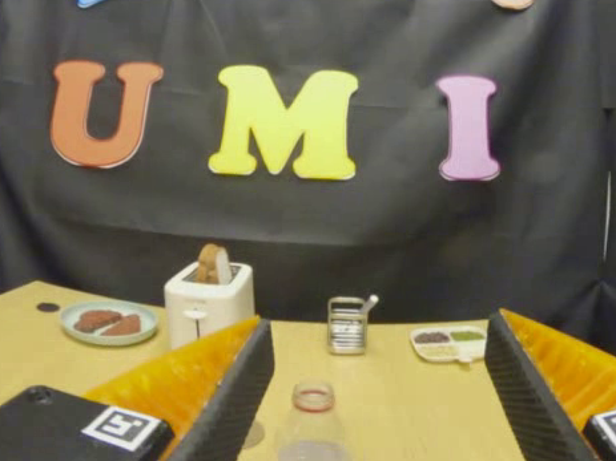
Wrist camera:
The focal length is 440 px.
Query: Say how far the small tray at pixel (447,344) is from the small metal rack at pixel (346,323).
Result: 189 mm
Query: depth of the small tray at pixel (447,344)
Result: 748 mm
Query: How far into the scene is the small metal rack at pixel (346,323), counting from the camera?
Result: 779 mm
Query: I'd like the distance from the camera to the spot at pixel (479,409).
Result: 538 mm
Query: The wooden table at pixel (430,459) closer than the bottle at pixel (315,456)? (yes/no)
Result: no
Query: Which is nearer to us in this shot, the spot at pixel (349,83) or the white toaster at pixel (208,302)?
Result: the white toaster at pixel (208,302)
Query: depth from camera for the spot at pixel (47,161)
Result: 1024 mm
